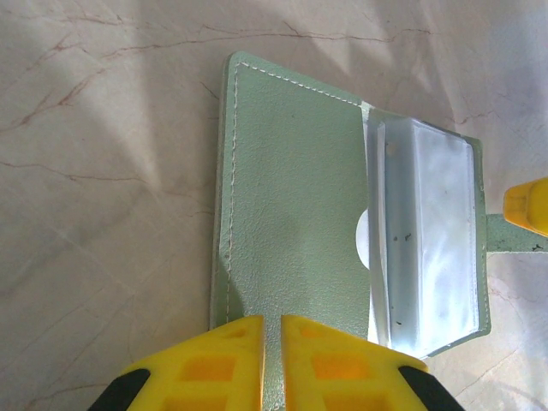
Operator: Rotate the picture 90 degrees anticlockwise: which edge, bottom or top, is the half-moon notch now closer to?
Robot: top
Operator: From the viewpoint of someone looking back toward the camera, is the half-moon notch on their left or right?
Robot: left
